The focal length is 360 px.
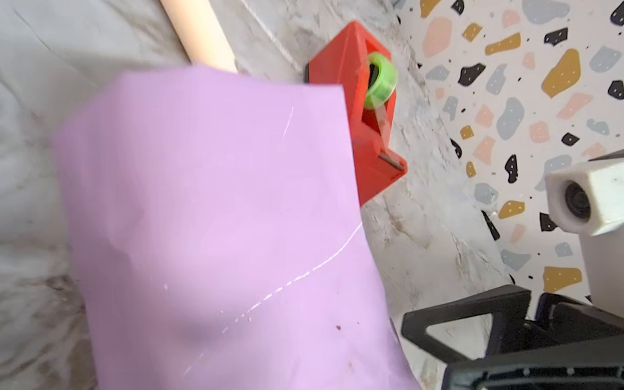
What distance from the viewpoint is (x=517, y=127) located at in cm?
65.9

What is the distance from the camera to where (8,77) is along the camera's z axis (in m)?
0.176

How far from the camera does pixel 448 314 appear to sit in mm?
226

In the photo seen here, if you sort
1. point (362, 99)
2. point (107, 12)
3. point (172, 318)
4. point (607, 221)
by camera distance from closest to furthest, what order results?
point (172, 318) → point (607, 221) → point (107, 12) → point (362, 99)

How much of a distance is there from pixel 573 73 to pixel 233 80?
63.5 centimetres

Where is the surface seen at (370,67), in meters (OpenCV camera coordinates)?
(0.049, -0.105, 0.345)

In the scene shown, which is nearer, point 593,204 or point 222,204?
point 222,204

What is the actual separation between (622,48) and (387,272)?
491 millimetres

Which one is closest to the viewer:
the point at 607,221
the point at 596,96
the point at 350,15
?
the point at 607,221

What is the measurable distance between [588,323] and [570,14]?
1.867 ft

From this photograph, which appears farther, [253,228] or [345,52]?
[345,52]

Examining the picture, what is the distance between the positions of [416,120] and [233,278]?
49.4cm

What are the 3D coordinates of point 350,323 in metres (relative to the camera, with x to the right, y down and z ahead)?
(0.017, 0.057, 0.166)

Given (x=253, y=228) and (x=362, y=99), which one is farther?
(x=362, y=99)

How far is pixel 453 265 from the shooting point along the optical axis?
1.543 ft

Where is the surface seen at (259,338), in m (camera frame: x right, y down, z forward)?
(-0.020, 0.051, 0.128)

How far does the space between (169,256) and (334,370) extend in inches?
3.28

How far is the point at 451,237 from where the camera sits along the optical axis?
0.496 meters

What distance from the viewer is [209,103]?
0.142 m

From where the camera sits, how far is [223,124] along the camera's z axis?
0.473 feet

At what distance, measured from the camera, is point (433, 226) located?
47.1 cm

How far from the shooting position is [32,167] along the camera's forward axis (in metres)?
0.166

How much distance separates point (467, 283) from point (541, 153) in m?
0.286
